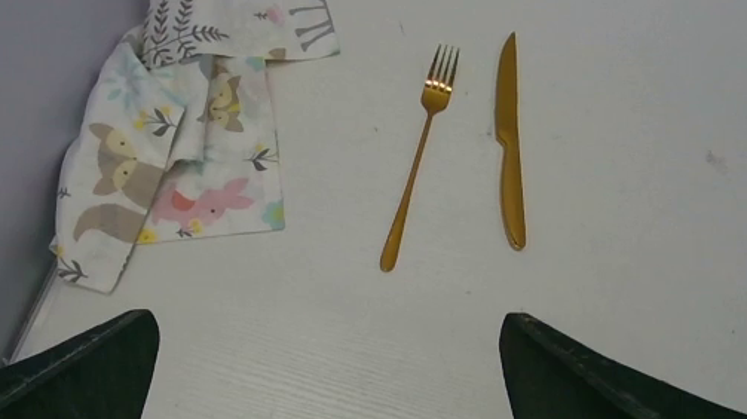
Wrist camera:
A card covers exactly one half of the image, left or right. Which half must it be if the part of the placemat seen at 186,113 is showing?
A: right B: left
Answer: A
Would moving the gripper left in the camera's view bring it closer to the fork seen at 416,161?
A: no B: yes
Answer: A
